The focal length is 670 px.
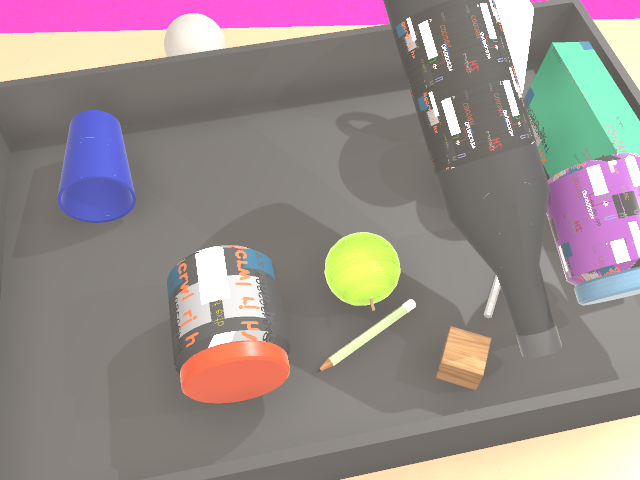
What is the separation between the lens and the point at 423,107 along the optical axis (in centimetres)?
48.2

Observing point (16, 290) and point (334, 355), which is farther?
point (16, 290)

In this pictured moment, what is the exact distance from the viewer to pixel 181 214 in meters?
0.625

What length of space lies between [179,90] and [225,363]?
32.4cm

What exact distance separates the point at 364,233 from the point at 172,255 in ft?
0.590

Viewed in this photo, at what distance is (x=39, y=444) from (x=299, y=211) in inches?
11.48

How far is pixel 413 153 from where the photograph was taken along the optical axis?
66.2 cm

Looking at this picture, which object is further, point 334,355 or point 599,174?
point 334,355

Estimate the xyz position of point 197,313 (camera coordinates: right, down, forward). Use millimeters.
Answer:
(-87, 52, 475)

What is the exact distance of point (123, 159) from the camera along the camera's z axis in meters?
0.606

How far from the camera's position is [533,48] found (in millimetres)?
718

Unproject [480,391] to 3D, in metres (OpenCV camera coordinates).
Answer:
(0.127, 0.120, 0.526)

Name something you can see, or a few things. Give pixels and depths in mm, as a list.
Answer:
- bottle (481,147): 460 mm
- jar (227,325): 465 mm

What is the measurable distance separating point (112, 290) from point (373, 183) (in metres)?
0.260

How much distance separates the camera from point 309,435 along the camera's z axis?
50.9 centimetres

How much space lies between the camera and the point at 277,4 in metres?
1.959

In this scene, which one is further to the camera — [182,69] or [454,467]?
[182,69]

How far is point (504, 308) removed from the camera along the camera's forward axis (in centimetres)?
56.6
